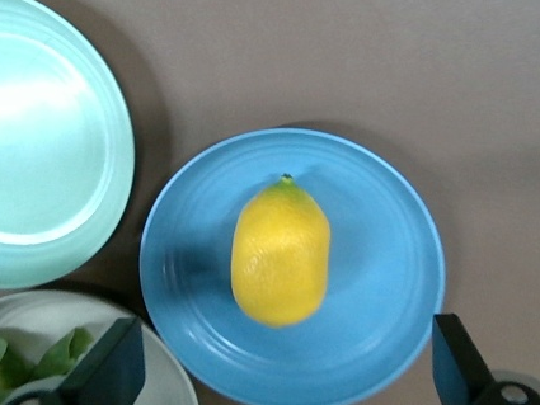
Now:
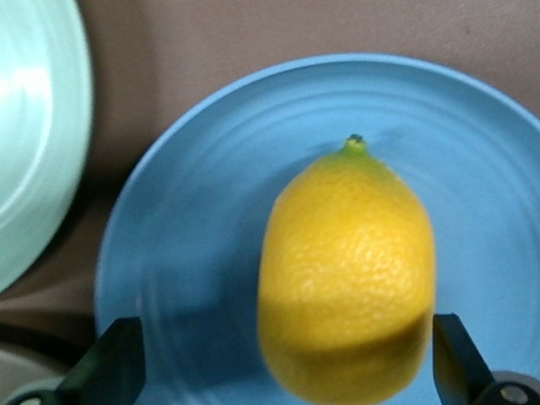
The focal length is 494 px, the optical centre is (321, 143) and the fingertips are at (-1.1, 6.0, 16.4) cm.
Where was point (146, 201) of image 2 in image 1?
[166, 211]
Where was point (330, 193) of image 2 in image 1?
[268, 210]
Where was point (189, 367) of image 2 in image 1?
[193, 304]
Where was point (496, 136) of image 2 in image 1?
[374, 171]
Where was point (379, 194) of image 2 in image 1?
[294, 211]
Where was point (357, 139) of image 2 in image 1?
[287, 176]
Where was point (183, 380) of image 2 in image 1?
[189, 311]
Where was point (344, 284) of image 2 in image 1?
[273, 260]
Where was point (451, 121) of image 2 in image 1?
[346, 162]
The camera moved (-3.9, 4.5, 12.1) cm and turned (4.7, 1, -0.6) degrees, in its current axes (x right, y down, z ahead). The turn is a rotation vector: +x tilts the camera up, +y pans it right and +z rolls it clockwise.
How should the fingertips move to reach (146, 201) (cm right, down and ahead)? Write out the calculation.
Match in image 1: (166, 211)
Lens distortion: small
Corrected for the turn = (166, 211) rotated by (-4.7, -1, 0.6) degrees = (153, 252)
Parallax in y = 252 - 201 = 51 px
Pixels from centre = 252 - 143 = 109 px
Depth = (focal length * move down - pixels from centre * move ahead) / parallax = (494 * 4.5 - 109 * 12.1) / 51 = (2223 - 1318.9) / 51 = 904.1 / 51 = 17.7 cm
Right of the camera = (x - centre x) * depth / focal length = (146 - 321) * 17.7 / 494 = -6.3 cm
Down from the camera = (y - centre y) * depth / focal length = (201 - 143) * 17.7 / 494 = 2.1 cm
From the fingertips = (right, down, depth) - fingertips = (-6.3, 2.1, 17.7) - (-1.1, 6.0, 16.4) = (-5.2, -3.9, 1.3) cm
Would the fingertips close on that exact spot? no
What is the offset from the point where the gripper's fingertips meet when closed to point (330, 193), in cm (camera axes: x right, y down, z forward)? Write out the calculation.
Match in image 1: (268, 210)
Lens distortion: small
Corrected for the turn = (268, 210) rotated by (-4.7, -1, 0.6) degrees = (257, 251)
Parallax in x = 257 - 330 = -73 px
Pixels from centre = 257 - 321 = -64 px
Depth = (focal length * move right - pixels from centre * move ahead) / parallax = (494 * (-3.9) - (-64) * 12.1) / (-73) = (-1926.6 - (-774.4)) / (-73) = -1152.2 / (-73) = 15.8 cm
Right of the camera = (x - centre x) * depth / focal length = (330 - 321) * 15.8 / 494 = 0.3 cm
Down from the camera = (y - centre y) * depth / focal length = (193 - 143) * 15.8 / 494 = 1.6 cm
From the fingertips = (right, down, depth) - fingertips = (0.3, 1.6, 15.8) - (-1.1, 6.0, 16.4) = (1.4, -4.4, -0.6) cm
Would the fingertips close on that exact spot? no
